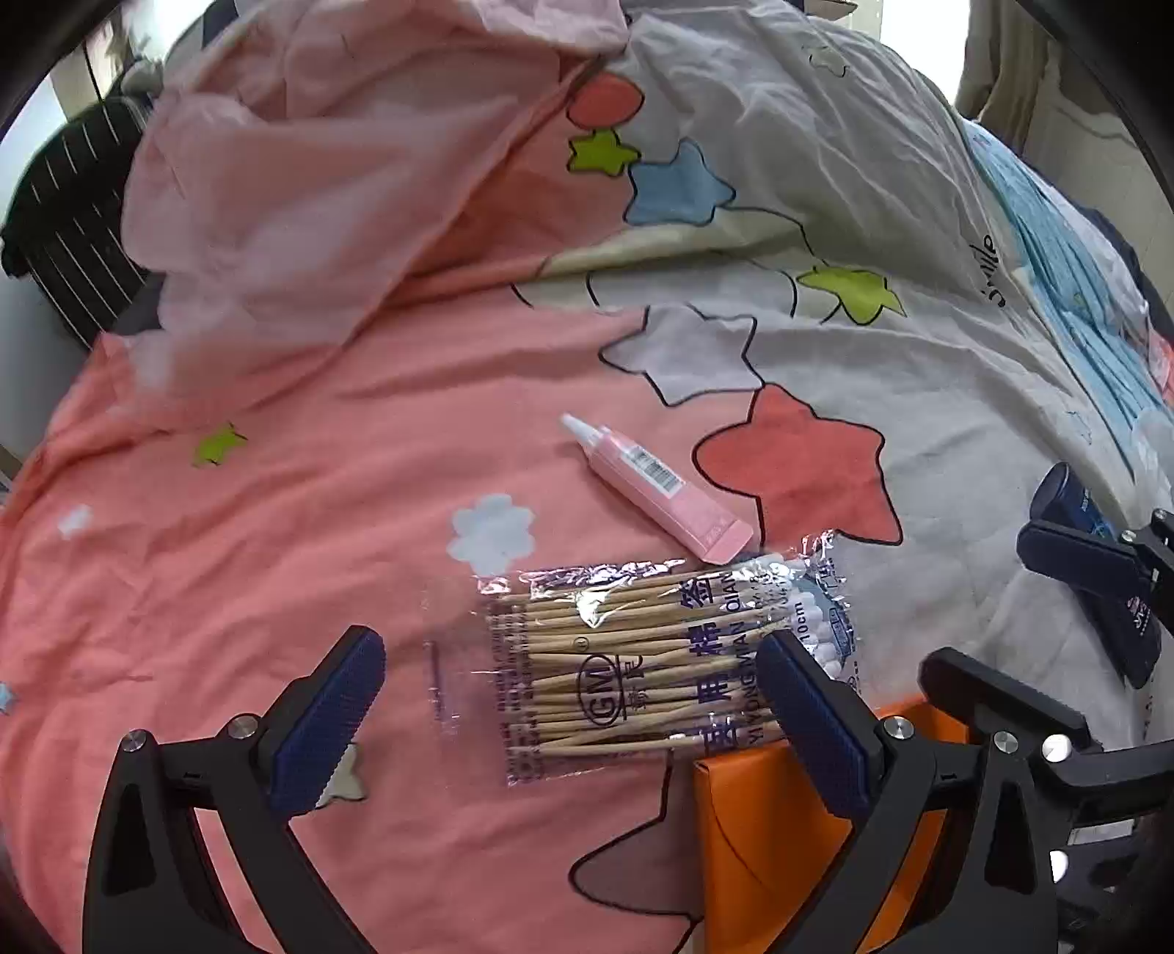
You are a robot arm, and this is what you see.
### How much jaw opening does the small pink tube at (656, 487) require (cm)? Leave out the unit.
1.7

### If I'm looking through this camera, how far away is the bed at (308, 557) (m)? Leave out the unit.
0.141

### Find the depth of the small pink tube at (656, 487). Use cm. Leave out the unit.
14.1

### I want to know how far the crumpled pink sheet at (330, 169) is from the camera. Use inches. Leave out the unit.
5.7

